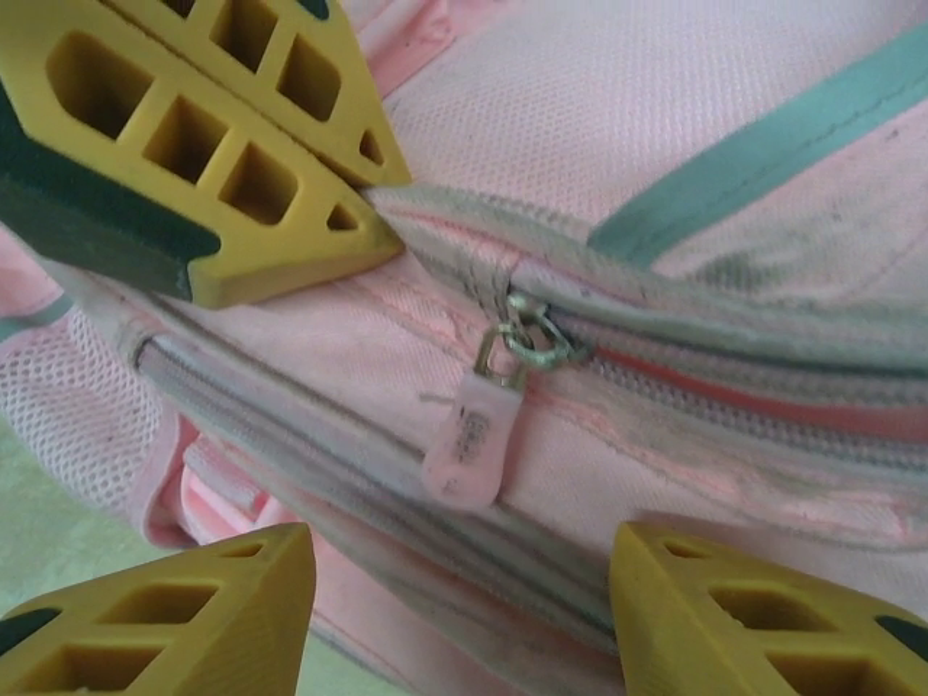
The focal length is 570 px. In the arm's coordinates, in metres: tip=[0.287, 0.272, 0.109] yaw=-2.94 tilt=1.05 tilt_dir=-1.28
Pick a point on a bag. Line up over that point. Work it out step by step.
Bag: at (453, 515)
Spot straight below the gripper: (473, 563)
Gap right in the image ≈ -0.003 m
Gap up in the image ≈ 0.008 m
Image right, in the arm's axes = (cos(yaw), sin(yaw)) = (cos(-2.94), sin(-2.94)) = (-0.980, -0.200)
Image up, in the arm's axes = (-sin(yaw), cos(yaw)) = (0.200, -0.980)
Move = gap right × image right + gap up × image up = -0.003 × (-0.980, -0.200) + 0.008 × (0.200, -0.980) = (0.005, -0.007) m
New position = tip + move = (0.287, 0.272) + (0.005, -0.007) = (0.292, 0.265) m
Length of the move = √(0.005² + (-0.007)²) = 0.009 m
Already lined up (within 0.02 m)? 0.009 < 0.02, so yes
